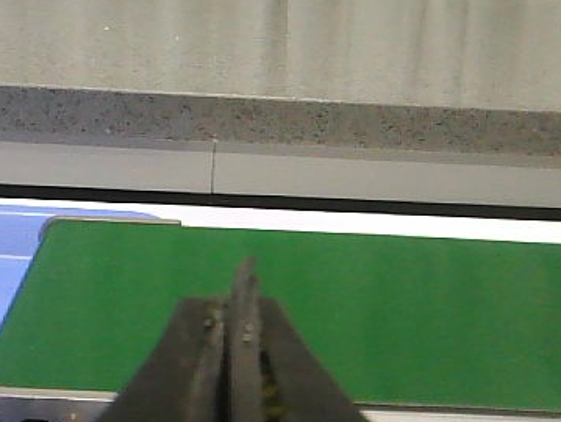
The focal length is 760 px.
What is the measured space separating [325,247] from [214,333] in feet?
1.10

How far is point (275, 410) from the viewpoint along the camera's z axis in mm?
84

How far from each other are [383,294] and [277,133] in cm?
24.3

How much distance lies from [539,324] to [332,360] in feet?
0.36

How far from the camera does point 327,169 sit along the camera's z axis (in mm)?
632

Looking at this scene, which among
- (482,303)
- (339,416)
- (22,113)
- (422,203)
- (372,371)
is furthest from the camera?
(422,203)

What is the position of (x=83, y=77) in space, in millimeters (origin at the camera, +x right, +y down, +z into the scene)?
(-158, -107, 601)

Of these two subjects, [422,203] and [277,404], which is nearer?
[277,404]

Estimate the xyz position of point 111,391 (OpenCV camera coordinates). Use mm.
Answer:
(-67, 72, 305)

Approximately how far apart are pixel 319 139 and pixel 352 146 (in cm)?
2.8

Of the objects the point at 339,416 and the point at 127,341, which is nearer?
the point at 339,416

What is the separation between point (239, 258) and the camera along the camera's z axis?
0.41m

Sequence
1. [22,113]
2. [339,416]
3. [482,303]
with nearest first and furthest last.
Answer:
[339,416] → [482,303] → [22,113]

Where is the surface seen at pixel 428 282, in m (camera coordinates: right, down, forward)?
(0.077, 0.037, 0.410)

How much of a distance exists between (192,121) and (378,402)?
334 mm

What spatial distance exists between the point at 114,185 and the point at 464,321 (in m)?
0.34

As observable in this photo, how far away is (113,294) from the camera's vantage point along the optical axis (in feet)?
1.22

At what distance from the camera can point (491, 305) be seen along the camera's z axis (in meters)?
0.39

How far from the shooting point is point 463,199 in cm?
65.5

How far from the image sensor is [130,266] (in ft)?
1.30

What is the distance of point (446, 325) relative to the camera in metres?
0.37

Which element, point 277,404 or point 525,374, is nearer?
point 277,404

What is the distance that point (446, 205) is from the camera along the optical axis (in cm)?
65.8
